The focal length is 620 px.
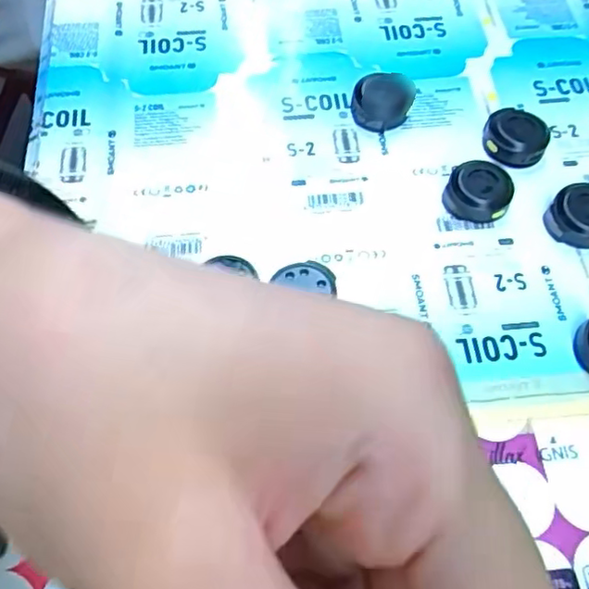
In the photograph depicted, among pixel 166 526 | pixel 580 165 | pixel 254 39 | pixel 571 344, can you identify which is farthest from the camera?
pixel 254 39

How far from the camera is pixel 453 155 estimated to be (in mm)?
312

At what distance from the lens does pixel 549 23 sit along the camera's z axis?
35.6cm

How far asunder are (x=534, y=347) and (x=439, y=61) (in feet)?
0.56

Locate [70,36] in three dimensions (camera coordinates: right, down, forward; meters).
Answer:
(-0.126, -0.146, 0.344)

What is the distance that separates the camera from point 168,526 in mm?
74

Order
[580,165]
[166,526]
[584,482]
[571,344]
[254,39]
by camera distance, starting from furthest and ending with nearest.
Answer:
[254,39], [580,165], [571,344], [584,482], [166,526]

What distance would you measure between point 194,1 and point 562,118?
217 mm

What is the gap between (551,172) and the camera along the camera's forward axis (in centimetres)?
30.7

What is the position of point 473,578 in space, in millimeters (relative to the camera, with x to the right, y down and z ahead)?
(21, 34, 77)

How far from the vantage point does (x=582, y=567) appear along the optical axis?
0.23 metres

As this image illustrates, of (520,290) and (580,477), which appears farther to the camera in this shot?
(520,290)

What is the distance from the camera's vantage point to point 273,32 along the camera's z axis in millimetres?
347

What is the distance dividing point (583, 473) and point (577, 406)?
0.086 feet

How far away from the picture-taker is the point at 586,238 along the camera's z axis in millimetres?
282

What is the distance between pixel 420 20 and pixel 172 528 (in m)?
0.35

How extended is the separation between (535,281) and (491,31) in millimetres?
161

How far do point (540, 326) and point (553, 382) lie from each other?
0.03 metres

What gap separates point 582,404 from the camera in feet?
0.84

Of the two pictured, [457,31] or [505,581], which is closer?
[505,581]

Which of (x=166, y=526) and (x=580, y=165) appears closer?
(x=166, y=526)

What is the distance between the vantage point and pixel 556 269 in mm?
284

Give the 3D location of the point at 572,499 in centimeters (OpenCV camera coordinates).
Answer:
(10.4, 7.7, 23.9)
